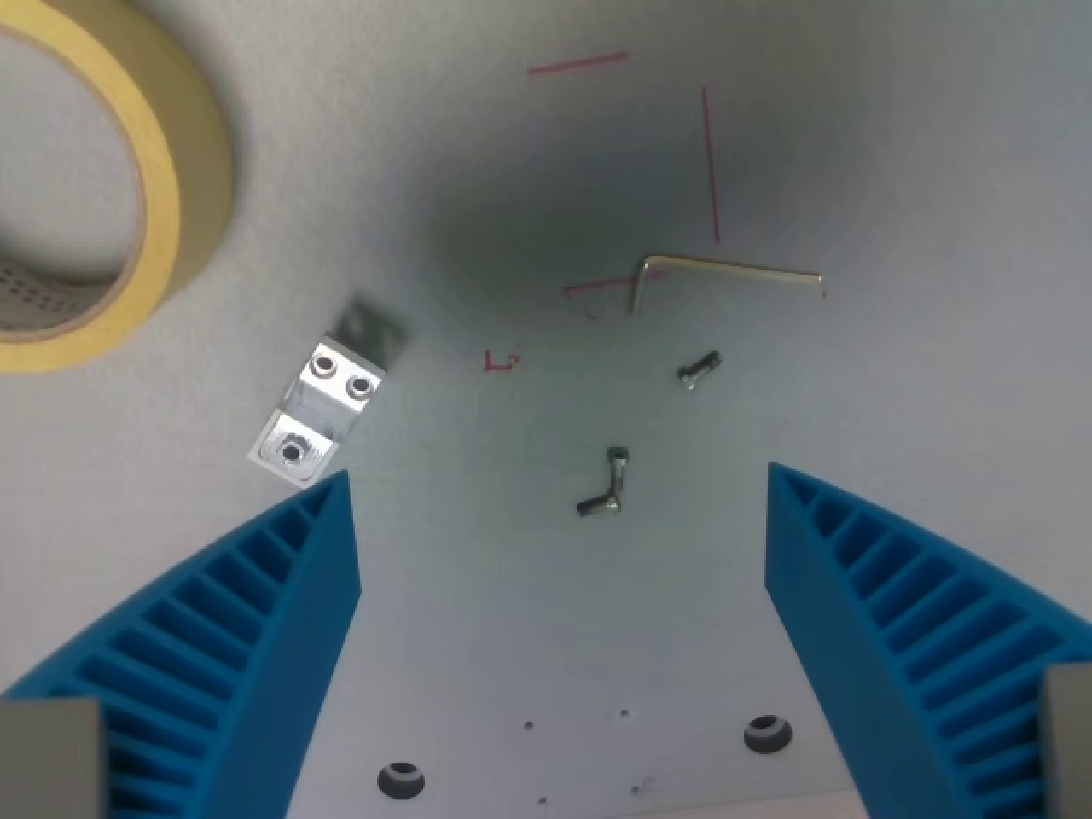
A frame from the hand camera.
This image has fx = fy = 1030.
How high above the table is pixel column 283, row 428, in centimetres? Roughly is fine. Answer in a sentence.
Relative to the table, the height of pixel column 283, row 428 is 2 cm.
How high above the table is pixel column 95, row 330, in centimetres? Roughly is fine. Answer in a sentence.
Pixel column 95, row 330 is 5 cm above the table.
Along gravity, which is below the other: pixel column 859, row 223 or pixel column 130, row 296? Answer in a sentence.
Of pixel column 859, row 223 and pixel column 130, row 296, pixel column 859, row 223 is lower.
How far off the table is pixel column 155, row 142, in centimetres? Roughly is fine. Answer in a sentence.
Relative to the table, the height of pixel column 155, row 142 is 5 cm.
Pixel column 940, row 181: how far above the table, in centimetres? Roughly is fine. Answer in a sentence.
Relative to the table, the height of pixel column 940, row 181 is 0 cm.
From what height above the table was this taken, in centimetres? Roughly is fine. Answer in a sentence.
The camera is 31 cm above the table.
